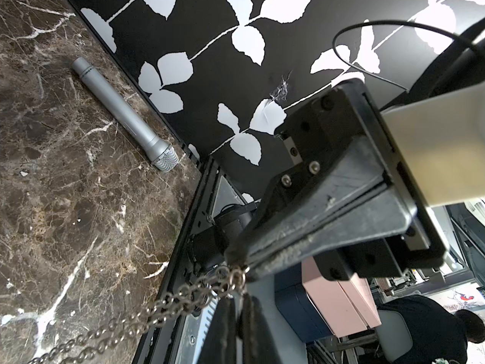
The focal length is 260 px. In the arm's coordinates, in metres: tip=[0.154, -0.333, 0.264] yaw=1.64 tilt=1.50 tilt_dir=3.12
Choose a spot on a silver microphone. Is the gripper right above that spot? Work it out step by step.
Silver microphone: at (160, 151)
Spot straight below the gripper: below the image
Error right in the image: about 0.034 m
Error up in the image: about 0.359 m
Image right, in the arm's axes = (cos(yaw), sin(yaw)) = (cos(1.64), sin(1.64)) = (-0.069, 0.998)
Image up, in the arm's axes = (-sin(yaw), cos(yaw)) = (-0.998, -0.069)
Move = error right * image right + error up * image up = 0.034 * (-0.069, 0.998) + 0.359 * (-0.998, -0.069) = (-0.361, 0.009) m
New position = tip + move = (0.154, -0.333) + (-0.361, 0.009) = (-0.207, -0.324) m
Length of the move = sqrt((-0.361)^2 + 0.009^2) = 0.361 m
Lined up (within 0.02 m)? 0.361 >= 0.02, so no
